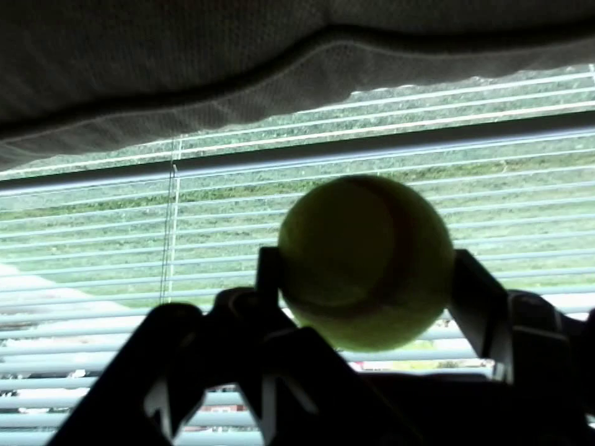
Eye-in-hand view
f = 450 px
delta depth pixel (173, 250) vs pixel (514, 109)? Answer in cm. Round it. 9
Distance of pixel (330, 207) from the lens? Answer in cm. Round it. 14
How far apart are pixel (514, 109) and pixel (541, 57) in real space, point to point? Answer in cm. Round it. 34
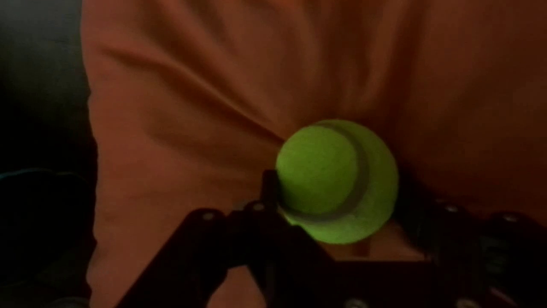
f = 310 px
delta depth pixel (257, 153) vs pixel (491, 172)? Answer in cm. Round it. 3
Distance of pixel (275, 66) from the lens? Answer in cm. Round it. 16
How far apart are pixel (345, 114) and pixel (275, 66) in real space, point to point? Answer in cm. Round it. 4
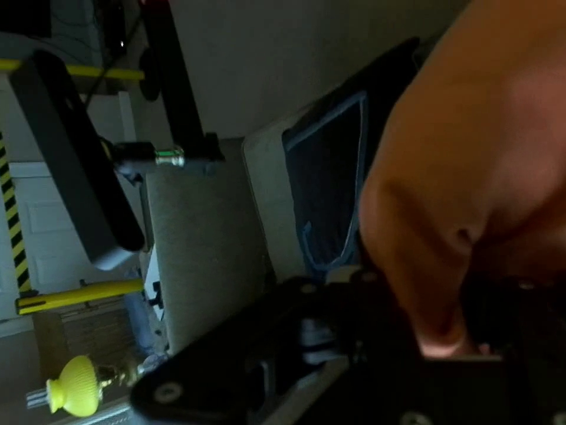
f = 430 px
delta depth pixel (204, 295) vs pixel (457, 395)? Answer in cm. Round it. 124
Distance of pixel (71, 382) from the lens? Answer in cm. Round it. 152
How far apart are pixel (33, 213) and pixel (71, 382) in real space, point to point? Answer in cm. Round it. 197
